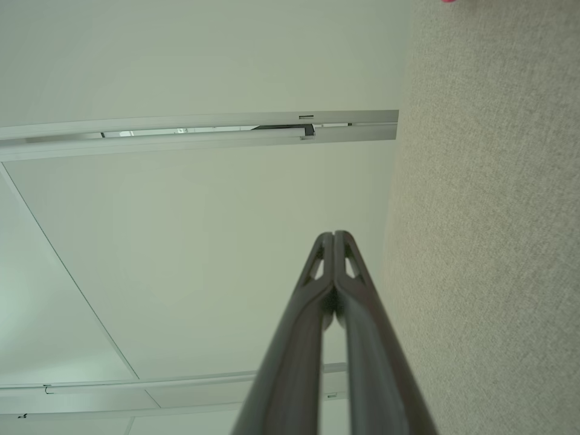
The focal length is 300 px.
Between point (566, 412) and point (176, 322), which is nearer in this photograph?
point (566, 412)

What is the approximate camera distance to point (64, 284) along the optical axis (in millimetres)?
943

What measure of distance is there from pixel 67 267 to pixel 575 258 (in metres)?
1.110

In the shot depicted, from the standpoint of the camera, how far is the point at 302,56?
0.655 m

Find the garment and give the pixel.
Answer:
[448,0]

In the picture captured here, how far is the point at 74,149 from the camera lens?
2.422 ft

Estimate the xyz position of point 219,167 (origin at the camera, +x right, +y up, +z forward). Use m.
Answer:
(-0.174, 0.124, 0.767)

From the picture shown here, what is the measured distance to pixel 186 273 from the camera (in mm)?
946

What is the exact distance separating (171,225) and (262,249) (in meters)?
0.258

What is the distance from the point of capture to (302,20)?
24.39 inches

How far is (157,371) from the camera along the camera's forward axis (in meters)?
1.204

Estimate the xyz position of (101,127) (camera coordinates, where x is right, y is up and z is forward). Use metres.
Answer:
(-0.423, 0.203, 0.714)

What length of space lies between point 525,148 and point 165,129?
0.726m

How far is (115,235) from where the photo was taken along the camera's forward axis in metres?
0.867

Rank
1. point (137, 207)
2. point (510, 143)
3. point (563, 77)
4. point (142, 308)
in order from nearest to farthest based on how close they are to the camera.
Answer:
point (563, 77) → point (510, 143) → point (137, 207) → point (142, 308)

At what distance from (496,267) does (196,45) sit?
69.1 centimetres

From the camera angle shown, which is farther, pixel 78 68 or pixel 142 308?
pixel 142 308

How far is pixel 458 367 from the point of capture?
231mm
